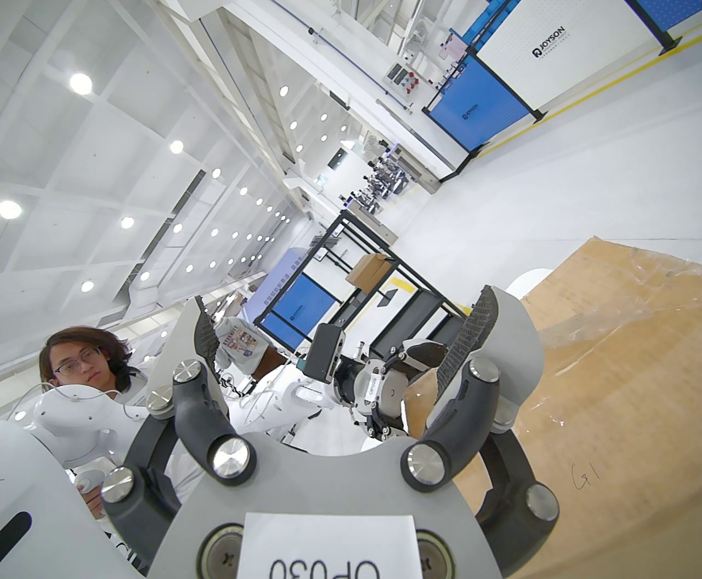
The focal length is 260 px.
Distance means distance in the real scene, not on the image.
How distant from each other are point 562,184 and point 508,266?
0.701 m

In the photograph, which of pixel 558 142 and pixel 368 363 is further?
pixel 558 142

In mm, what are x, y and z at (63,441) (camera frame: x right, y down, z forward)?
(-459, 275, 405)

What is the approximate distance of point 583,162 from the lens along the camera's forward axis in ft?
5.229

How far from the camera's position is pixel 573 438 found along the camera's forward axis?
0.560ft

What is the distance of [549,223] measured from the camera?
1519 mm

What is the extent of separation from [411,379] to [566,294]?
0.670ft

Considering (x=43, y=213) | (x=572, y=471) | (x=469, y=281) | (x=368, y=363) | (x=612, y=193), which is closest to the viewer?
(x=572, y=471)

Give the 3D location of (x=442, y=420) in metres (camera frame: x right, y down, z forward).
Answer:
(0.027, 0.037, 0.066)

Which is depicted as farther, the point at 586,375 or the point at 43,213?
the point at 43,213

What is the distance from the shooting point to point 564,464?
0.167 metres

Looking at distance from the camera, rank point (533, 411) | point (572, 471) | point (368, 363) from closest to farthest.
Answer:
1. point (572, 471)
2. point (533, 411)
3. point (368, 363)

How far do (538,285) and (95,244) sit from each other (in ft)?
16.615

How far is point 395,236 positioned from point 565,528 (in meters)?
4.255

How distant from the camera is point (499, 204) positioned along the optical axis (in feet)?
7.270

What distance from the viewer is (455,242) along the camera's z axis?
2.461m

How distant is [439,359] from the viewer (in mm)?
315

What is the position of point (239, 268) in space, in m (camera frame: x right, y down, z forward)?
(-2.283, -0.221, 6.157)

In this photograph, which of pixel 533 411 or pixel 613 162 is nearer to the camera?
pixel 533 411

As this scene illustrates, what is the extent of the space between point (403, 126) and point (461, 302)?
3094 mm

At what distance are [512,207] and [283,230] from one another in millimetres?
4731

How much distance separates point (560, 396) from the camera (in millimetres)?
196

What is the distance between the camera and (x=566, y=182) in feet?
5.339
